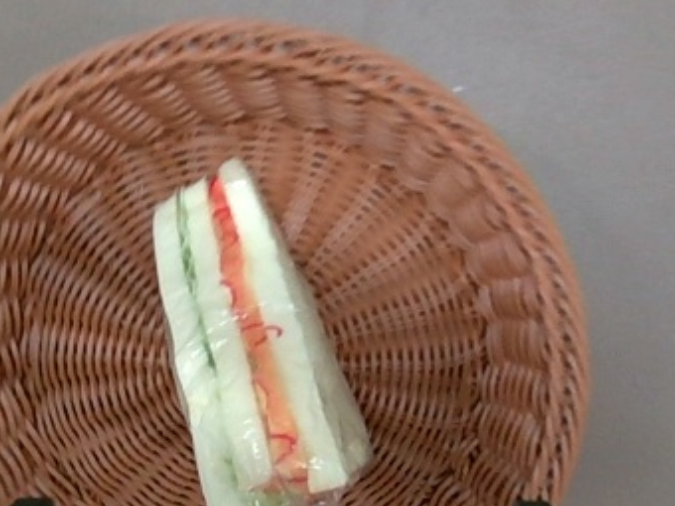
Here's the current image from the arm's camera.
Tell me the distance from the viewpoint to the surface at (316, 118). Measured from the camera, the surface at (316, 118) is 0.339 m away.
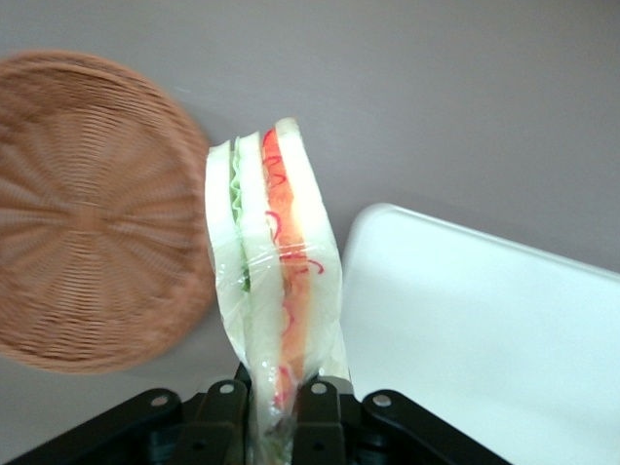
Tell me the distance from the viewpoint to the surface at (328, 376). Measured from the camera, the surface at (328, 376) is 0.127 m away.
